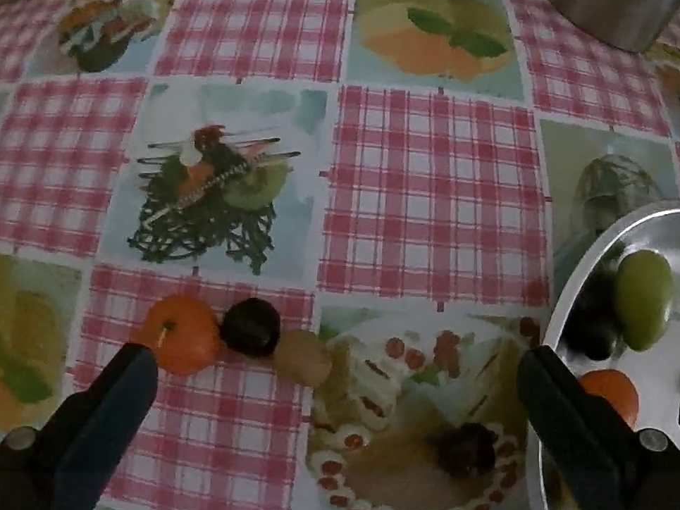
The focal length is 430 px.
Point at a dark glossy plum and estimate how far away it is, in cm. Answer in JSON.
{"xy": [249, 327], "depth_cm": 18.3}
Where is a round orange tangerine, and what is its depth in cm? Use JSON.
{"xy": [181, 332], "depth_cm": 17.3}
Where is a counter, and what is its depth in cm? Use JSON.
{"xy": [431, 175], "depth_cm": 23.0}
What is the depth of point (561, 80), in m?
0.26
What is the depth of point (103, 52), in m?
0.26
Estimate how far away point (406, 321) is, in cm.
20.2
